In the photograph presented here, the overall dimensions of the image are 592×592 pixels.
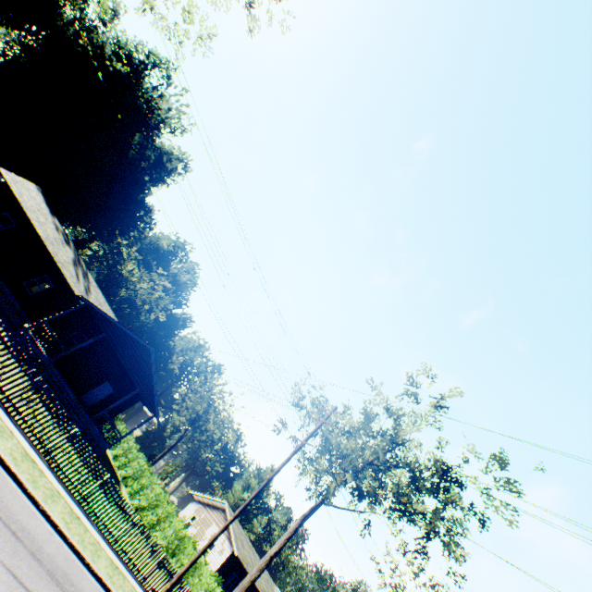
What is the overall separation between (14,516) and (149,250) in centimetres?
8137

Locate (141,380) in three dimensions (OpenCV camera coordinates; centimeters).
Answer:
(-1201, 656, 2295)

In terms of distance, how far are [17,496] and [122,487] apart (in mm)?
22725

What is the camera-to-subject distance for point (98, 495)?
12219 millimetres

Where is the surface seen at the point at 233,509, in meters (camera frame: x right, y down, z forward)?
(-14.75, 50.38, 69.94)

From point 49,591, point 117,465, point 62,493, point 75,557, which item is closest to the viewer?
point 49,591

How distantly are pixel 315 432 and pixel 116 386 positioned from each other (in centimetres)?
1936

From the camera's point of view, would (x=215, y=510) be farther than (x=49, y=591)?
Yes

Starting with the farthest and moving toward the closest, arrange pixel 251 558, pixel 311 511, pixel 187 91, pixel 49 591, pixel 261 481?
pixel 261 481 > pixel 187 91 > pixel 251 558 > pixel 311 511 > pixel 49 591

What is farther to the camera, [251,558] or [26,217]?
[251,558]

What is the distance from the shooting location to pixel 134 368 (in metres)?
22.7

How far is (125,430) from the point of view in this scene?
35.3 meters

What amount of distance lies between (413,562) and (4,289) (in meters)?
53.9

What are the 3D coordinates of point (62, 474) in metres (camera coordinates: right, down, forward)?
(-9.06, 6.94, 11.48)

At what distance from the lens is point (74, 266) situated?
25844 mm

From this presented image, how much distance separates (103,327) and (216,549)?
1032 inches

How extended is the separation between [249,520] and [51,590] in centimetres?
8980

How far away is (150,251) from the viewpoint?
7894cm

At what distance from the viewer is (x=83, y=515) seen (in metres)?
11.2

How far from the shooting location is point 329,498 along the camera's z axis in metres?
19.9

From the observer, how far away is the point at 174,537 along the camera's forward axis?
20.0 meters

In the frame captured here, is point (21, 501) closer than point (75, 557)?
Yes

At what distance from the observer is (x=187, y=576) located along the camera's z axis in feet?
57.0
